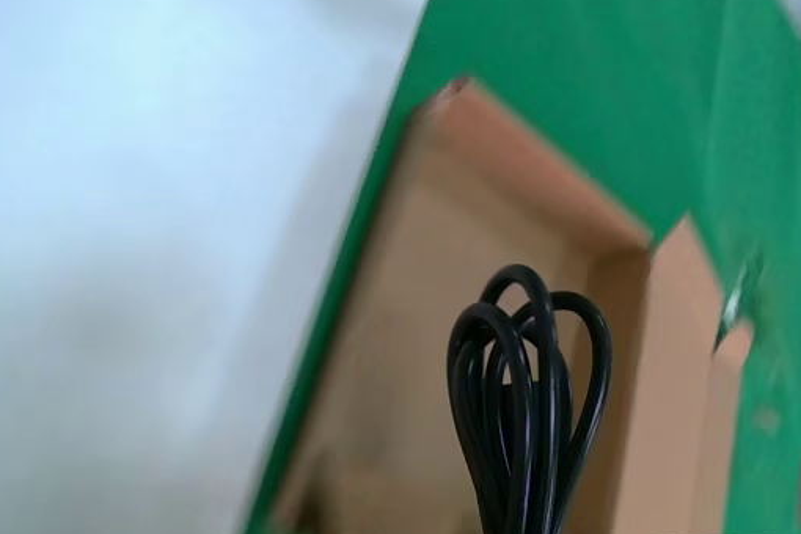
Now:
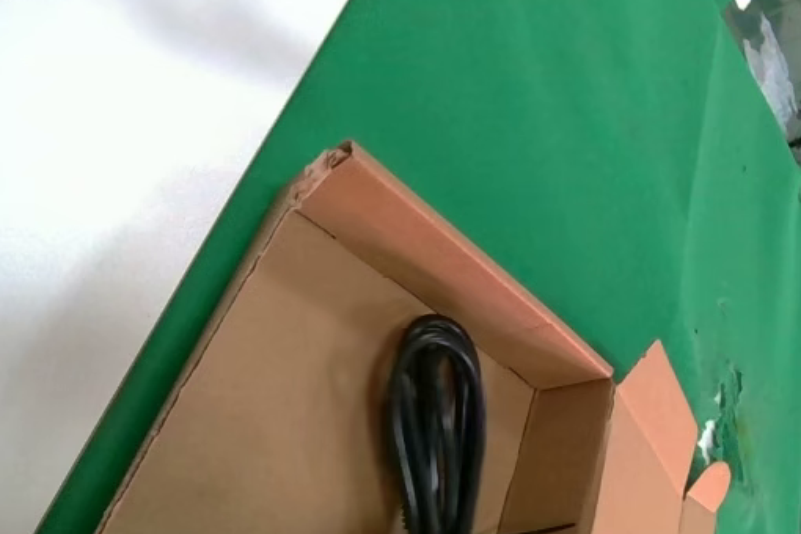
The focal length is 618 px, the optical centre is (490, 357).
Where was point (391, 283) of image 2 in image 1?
[486, 183]
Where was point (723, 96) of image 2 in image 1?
[741, 10]
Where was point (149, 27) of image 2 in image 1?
[323, 10]
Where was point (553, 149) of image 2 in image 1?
[595, 73]
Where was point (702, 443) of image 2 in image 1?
[729, 309]
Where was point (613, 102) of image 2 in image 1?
[642, 27]
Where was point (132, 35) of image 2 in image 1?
[314, 17]
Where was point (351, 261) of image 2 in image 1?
[458, 168]
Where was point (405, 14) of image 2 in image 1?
out of view
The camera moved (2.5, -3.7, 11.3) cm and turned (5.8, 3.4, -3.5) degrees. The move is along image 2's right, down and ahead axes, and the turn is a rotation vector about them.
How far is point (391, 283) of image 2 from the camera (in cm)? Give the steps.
Same point in image 1: (486, 183)
Lens distortion: small
With the camera's turn undone = (486, 183) rotated by (-5.8, -3.4, 3.5) degrees = (458, 248)
Shift in x = 458 − 391 = 67 px
Pixels from centre = 458 − 490 = -32 px
Depth = (focal length × move right − pixels from centre × move ahead) / shift = (618 × 2.5 − (-32) × 11.3) / 67 = (1545 − (-361.6)) / 67 = 1906.6 / 67 = 28.5 cm
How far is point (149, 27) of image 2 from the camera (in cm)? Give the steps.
Same point in image 1: (323, 10)
Lens distortion: small
With the camera's turn undone = (323, 10) rotated by (-5.8, -3.4, 3.5) degrees = (312, 73)
Shift in x = 312 − 149 = 163 px
Pixels from centre = 312 − 490 = -178 px
Depth = (focal length × move right − pixels from centre × move ahead) / shift = (618 × 2.5 − (-178) × 11.3) / 163 = (1545 − (-2011.4)) / 163 = 3556.4 / 163 = 21.8 cm
